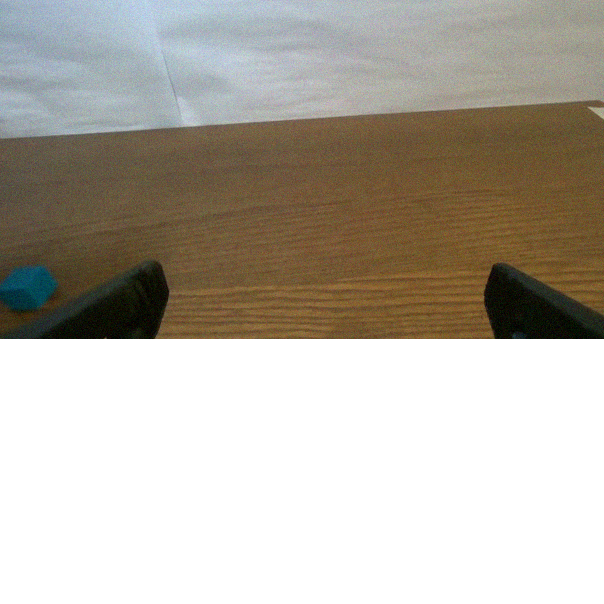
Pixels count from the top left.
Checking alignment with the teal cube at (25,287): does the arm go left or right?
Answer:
left
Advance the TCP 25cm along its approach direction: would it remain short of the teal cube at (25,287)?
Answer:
no
